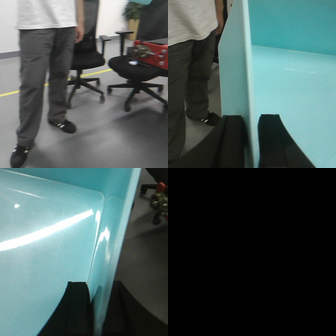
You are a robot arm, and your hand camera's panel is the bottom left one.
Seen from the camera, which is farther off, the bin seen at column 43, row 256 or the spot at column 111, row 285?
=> the bin seen at column 43, row 256
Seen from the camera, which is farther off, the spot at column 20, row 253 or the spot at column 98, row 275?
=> the spot at column 20, row 253
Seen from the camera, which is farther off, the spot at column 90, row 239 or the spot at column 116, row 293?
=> the spot at column 90, row 239
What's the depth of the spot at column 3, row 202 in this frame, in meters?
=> 0.21 meters
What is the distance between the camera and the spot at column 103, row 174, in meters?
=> 0.20 meters
